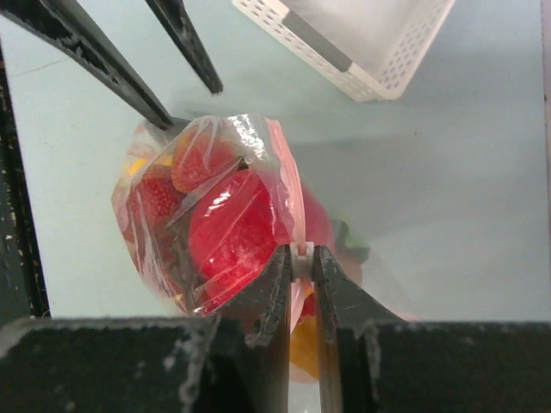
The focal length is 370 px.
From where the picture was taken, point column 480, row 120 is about 0.522 meters away.
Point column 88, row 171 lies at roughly 0.396 meters from the camera.
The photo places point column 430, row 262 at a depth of 0.513 meters.
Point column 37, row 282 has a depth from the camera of 0.390 meters.
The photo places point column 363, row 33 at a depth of 0.462 meters.
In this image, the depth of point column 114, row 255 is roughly 0.406 meters.
